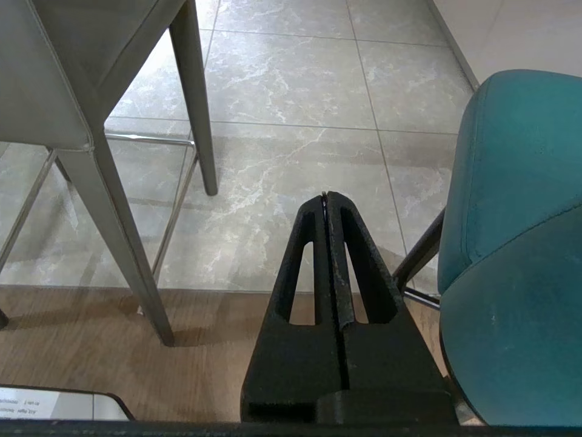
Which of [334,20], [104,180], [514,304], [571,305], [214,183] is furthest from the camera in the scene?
[334,20]

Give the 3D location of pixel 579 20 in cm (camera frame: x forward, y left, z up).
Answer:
(89.2, -67.1, 46.0)

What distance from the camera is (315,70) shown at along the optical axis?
1462 mm

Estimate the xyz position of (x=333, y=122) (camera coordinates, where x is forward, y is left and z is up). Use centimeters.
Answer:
(128.3, -13.9, 31.4)

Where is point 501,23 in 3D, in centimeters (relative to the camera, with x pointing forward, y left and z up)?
(120.6, -65.7, 61.0)

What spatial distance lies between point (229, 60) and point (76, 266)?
36.68 inches

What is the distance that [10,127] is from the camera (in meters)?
0.375

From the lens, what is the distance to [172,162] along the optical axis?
3.658ft

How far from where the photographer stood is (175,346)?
31.38 inches

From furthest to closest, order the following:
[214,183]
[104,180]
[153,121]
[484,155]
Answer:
[153,121] > [214,183] > [104,180] > [484,155]

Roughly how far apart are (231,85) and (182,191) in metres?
0.576

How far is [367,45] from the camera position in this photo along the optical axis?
1612 millimetres

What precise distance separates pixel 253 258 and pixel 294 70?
2.710 ft

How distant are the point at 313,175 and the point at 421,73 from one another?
2.427 ft

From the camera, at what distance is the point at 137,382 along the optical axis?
0.749 metres

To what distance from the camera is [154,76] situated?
4.486 feet

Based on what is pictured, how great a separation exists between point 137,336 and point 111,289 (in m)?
0.132

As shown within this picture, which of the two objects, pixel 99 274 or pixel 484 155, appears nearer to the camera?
pixel 484 155

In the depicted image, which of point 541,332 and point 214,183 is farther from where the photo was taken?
point 214,183

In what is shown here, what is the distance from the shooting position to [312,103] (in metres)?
1.334

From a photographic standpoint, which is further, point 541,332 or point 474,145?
point 474,145

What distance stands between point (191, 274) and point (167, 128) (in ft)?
1.752

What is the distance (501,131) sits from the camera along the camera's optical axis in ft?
1.085
